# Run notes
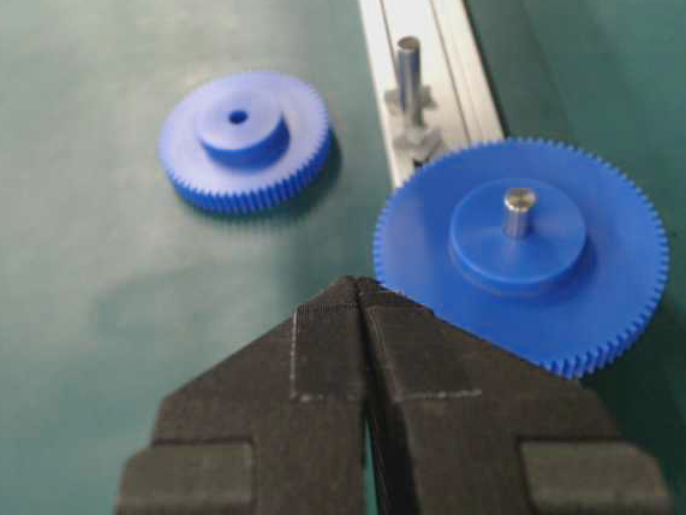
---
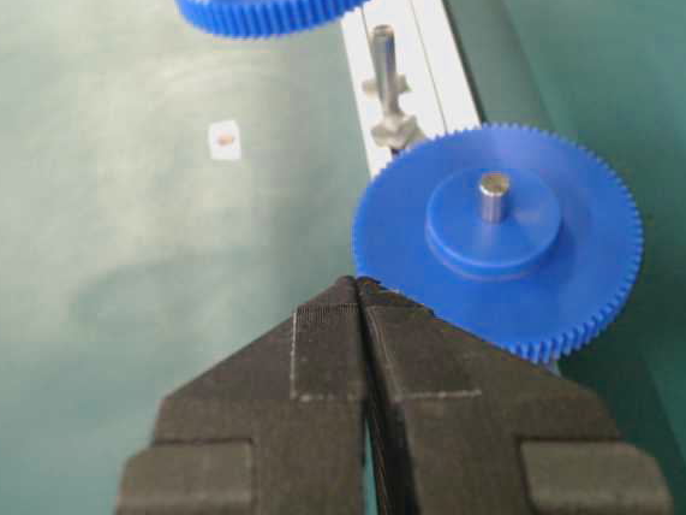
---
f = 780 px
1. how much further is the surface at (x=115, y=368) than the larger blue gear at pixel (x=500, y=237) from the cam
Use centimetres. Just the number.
4.7
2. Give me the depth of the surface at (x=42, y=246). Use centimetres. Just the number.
39.3
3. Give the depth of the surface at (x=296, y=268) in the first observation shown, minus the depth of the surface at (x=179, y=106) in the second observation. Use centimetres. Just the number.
-6.8
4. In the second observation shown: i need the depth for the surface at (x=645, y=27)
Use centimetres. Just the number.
43.1
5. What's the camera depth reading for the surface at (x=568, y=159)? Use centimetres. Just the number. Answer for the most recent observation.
32.9
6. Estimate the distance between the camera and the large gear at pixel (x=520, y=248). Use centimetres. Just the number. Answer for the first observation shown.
30.0
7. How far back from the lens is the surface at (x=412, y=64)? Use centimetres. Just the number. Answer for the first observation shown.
35.3
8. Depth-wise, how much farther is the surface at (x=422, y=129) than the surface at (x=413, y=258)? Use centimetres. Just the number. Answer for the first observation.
7.1
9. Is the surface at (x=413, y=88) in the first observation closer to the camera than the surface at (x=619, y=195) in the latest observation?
no
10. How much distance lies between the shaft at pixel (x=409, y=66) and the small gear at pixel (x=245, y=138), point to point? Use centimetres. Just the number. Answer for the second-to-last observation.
9.0
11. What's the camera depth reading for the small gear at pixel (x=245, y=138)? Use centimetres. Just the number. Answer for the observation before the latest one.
39.0
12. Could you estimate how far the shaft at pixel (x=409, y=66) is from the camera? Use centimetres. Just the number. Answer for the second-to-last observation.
35.4
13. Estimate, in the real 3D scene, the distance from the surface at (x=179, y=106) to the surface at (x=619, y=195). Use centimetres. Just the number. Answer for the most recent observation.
24.4
